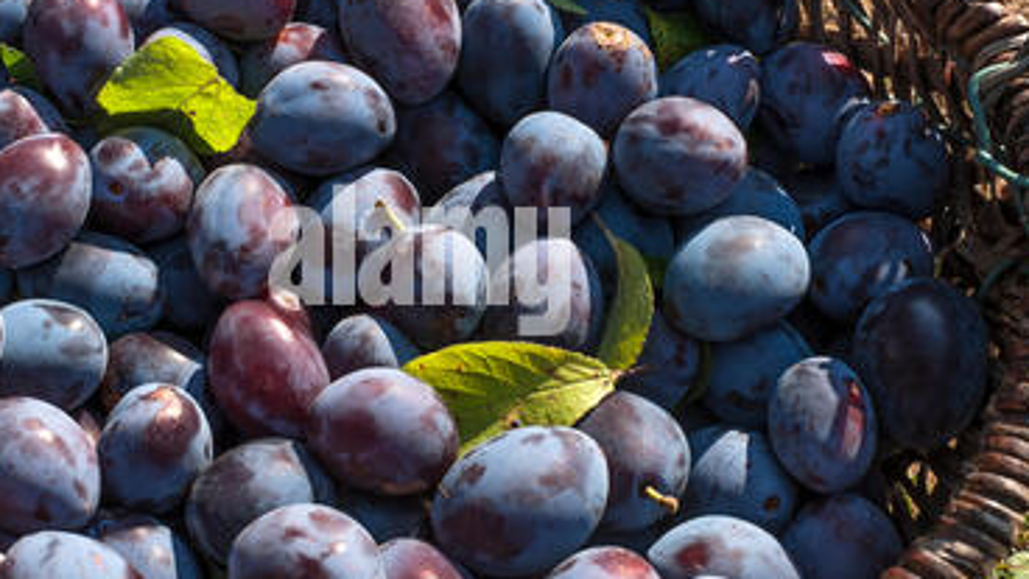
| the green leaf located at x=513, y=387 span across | 22 mm |
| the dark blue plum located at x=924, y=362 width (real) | 35 mm |
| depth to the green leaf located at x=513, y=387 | 522 mm |
